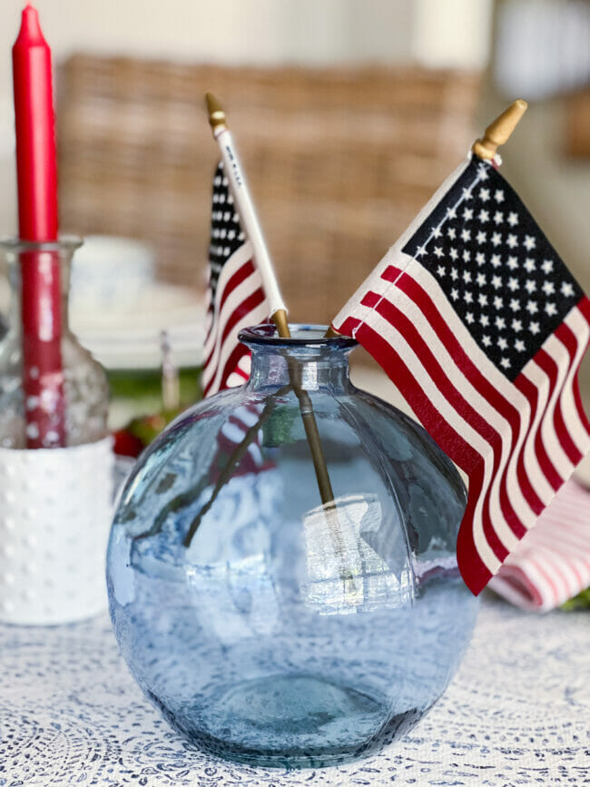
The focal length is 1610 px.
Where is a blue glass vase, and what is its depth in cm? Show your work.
Pixel: (292, 565)
Opposite edges: (289, 765), (296, 326)
Apparent span = √((296 - 289)² + (765 - 326)²) = 439 px
Real span ≈ 17.5 cm
Depth = focal length · real span / apparent span = 1610 · 17.5 / 439 = 64.2 cm
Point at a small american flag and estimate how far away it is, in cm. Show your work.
Pixel: (230, 294)
Opposite edges: (222, 165), (230, 387)
Apparent span = √((230 - 222)² + (387 - 165)²) = 222 px
Real span ≈ 9.8 cm
Depth = focal length · real span / apparent span = 1610 · 9.8 / 222 = 71.1 cm
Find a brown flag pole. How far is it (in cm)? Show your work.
Pixel: (267, 285)
Opposite edges: (209, 93), (332, 499)
Apparent span = √((332 - 209)² + (499 - 93)²) = 424 px
Real span ≈ 18.0 cm
Depth = focal length · real span / apparent span = 1610 · 18.0 / 424 = 68.3 cm
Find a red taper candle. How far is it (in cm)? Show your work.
Pixel: (38, 231)
Opposite edges: (27, 5), (45, 445)
Apparent span = √((45 - 27)² + (445 - 5)²) = 440 px
Real span ≈ 20.5 cm
Depth = focal length · real span / apparent span = 1610 · 20.5 / 440 = 75.0 cm
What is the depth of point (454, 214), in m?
0.64
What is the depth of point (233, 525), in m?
0.66
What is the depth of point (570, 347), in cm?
63.6
